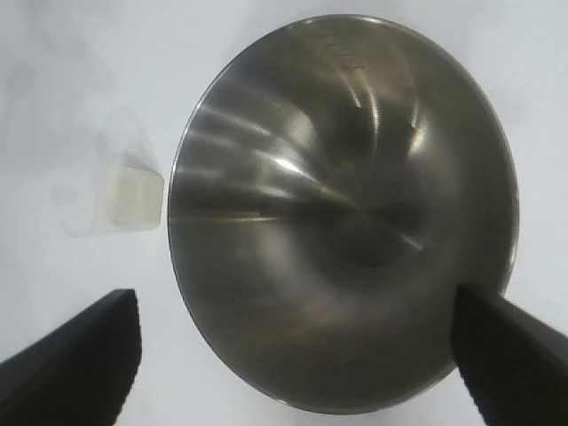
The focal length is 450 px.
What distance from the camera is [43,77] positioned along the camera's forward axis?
1.295ft

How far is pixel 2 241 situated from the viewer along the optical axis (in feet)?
1.30

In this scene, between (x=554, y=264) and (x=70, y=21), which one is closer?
(x=554, y=264)

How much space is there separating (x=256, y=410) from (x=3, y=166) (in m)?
0.31

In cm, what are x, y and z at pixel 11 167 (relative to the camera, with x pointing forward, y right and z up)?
(40.1, -24.0, 3.1)

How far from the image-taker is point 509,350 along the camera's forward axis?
95mm

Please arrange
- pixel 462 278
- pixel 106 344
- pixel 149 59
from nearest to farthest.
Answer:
pixel 106 344, pixel 462 278, pixel 149 59

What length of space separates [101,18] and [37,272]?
212mm

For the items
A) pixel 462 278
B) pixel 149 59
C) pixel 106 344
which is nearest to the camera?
pixel 106 344

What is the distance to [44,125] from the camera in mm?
387

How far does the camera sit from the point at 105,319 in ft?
0.33

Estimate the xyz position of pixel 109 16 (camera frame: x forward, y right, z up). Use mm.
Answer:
(364, -140, 148)

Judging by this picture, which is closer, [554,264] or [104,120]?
[554,264]

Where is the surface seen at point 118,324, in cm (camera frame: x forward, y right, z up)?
(10.8, -4.0, -2.9)

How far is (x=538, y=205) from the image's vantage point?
254mm

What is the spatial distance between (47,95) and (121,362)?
349 millimetres

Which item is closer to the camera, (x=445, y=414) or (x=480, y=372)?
(x=480, y=372)

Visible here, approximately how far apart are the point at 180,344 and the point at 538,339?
0.26 metres

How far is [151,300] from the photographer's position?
1.062 feet

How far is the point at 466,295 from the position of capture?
11.4 centimetres

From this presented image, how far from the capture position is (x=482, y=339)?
106mm

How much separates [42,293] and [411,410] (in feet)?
0.96

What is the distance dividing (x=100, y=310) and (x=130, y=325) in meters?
0.01
